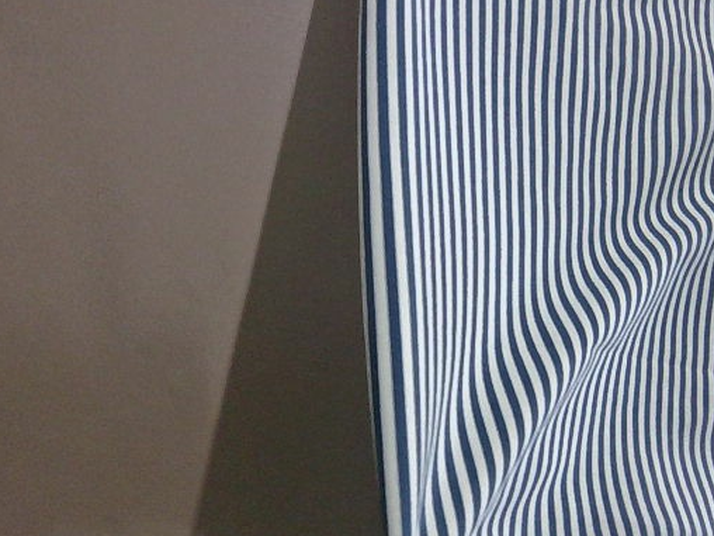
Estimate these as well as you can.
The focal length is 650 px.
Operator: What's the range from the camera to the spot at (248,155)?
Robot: 21.0 centimetres.
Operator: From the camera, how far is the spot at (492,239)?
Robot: 21.3 centimetres.
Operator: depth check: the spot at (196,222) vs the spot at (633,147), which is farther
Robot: The spot at (633,147).
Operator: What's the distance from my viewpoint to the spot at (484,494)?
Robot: 19.4 centimetres.
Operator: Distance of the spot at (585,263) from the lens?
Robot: 22.7 centimetres.
